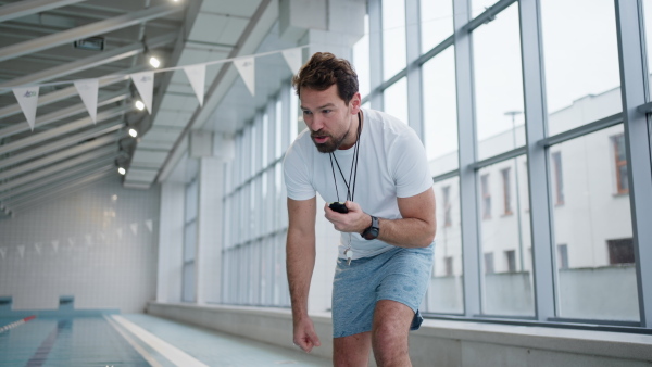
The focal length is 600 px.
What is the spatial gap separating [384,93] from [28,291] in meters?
15.8

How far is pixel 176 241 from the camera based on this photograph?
20.3 metres

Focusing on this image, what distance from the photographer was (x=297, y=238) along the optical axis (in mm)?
2029

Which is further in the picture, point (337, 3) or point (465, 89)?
point (337, 3)

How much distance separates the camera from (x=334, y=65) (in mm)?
1745

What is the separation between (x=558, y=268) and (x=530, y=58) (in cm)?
170

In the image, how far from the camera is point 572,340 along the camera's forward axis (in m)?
2.73

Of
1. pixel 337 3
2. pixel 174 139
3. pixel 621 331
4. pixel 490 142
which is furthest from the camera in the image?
pixel 174 139

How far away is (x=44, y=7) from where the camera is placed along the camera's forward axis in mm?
6543

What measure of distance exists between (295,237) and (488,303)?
13.4 feet

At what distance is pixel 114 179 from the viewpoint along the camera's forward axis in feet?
65.9

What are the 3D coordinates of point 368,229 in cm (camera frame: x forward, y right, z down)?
(165, 12, 13)

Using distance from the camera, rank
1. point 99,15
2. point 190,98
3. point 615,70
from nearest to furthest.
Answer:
point 615,70
point 99,15
point 190,98

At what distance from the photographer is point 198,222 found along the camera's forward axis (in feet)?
49.2

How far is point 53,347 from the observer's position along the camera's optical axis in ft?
22.2

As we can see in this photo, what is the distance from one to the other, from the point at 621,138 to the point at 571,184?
62 cm

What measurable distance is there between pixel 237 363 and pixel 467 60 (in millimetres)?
3620

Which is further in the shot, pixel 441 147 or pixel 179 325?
pixel 179 325

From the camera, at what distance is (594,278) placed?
4.41 metres

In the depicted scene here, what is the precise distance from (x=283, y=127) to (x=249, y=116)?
2.50 meters

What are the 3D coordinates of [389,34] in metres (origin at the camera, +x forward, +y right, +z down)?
(7.39, 0.79, -1.85)

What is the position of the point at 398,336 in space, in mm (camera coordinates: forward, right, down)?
(1671, 203, 429)

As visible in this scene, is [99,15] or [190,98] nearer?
[99,15]
